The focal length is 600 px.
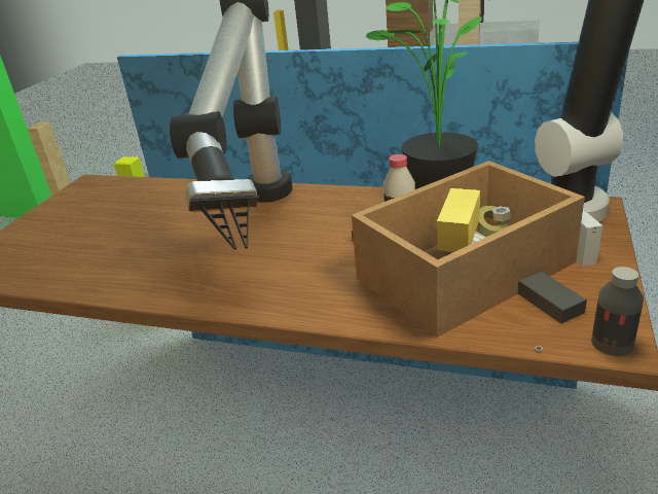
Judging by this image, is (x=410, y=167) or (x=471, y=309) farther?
(x=410, y=167)

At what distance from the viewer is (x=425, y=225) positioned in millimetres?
1027

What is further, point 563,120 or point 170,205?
point 170,205

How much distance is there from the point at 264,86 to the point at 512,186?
1.738ft

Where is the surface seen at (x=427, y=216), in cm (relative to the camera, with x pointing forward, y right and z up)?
(102.1, 16.8, 5.2)

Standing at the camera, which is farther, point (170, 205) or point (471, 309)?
point (170, 205)

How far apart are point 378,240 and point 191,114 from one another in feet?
1.460

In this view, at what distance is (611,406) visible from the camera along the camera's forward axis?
1.695 m

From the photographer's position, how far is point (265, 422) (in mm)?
1767

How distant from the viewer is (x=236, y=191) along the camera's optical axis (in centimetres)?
99.9

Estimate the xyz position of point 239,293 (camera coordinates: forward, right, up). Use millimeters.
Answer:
(998, -150, -78)

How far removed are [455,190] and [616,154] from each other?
1.053 ft

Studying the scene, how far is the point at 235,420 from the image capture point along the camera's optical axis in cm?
178.5

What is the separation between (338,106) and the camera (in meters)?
1.523

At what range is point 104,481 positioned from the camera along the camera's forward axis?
1.640 meters

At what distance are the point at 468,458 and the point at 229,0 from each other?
4.124 ft

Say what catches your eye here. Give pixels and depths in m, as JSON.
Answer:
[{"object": "bottle", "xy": [618, 313], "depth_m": 0.755}, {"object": "block", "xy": [552, 296], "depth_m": 0.868}]

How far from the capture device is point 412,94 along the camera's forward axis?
1.450 meters
